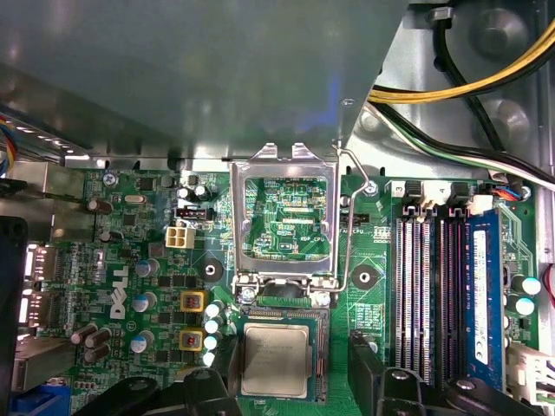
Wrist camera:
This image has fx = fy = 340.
(1) how far is the surface at (447, 159) from the surface at (343, 380) in real life
A) 4.6 in B) 14.4 in C) 8.1 in
Solution: A)
(2) distance from camera to the surface at (437, 160)?
A) 3.2 in B) 6.9 in
Solution: B)
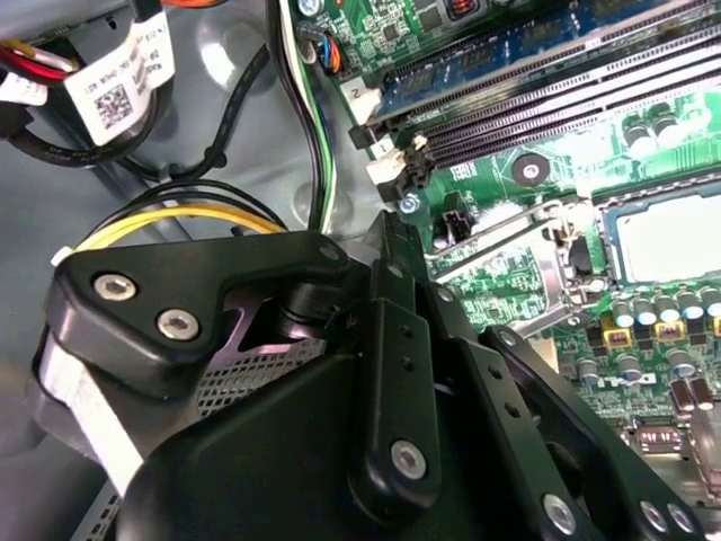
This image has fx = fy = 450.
(3) how far is the surface at (557, 41) from the surface at (581, 340) in real life
A) 3.4 in B) 14.0 in C) 5.5 in D) 8.8 in
Solution: C)
(4) distance from camera to the surface at (79, 361)?
A) 4.3 in B) 2.7 in C) 6.7 in D) 10.5 in
Solution: B)
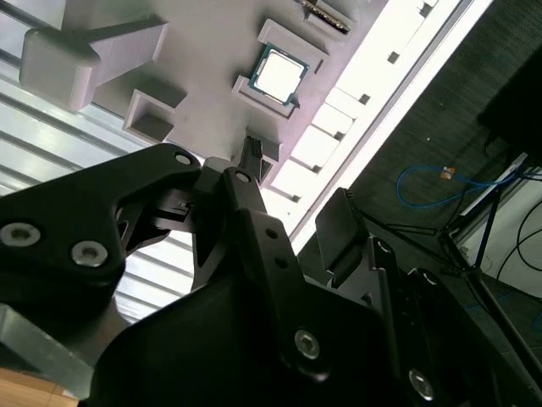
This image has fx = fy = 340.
(5) how far is the surface at (389, 83) from the surface at (343, 33) in real life
A) 5.8 in B) 2.8 in
Solution: B)
(6) distance from camera to the surface at (389, 83)?
A) 2.2 in B) 3.8 in C) 11.4 in D) 6.6 in
Solution: C)
